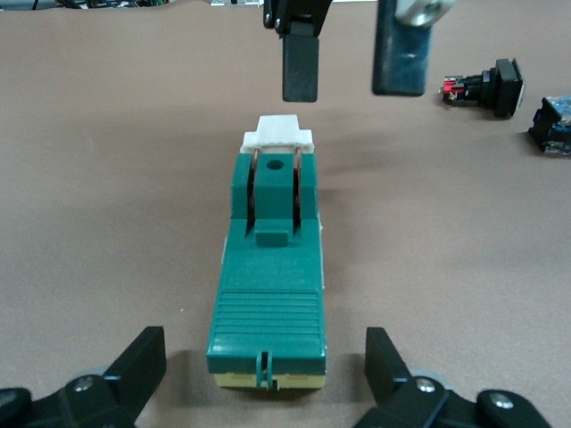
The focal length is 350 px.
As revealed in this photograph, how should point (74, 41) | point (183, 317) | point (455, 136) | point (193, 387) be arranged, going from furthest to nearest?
point (74, 41) > point (455, 136) > point (183, 317) > point (193, 387)

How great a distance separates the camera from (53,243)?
0.20 metres

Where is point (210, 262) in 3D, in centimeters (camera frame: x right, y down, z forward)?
(-4.3, 2.5, 19.1)

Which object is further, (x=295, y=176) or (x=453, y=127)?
(x=453, y=127)

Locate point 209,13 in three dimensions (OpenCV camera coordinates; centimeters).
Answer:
(-12.9, -33.3, 56.0)

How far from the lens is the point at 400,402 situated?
0.10 m

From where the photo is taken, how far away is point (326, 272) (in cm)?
18.4

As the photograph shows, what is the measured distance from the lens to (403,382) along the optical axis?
4.43 inches

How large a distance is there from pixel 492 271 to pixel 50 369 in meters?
0.22

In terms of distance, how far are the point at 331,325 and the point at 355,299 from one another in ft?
0.06

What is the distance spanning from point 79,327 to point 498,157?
0.29 meters

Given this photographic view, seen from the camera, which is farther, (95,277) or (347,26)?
(347,26)

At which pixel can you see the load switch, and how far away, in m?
[270, 294], 0.139 m

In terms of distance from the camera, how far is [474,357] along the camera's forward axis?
150mm

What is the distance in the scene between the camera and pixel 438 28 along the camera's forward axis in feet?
1.59

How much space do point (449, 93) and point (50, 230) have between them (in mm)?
332

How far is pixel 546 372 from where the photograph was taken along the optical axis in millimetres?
144

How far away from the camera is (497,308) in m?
0.17
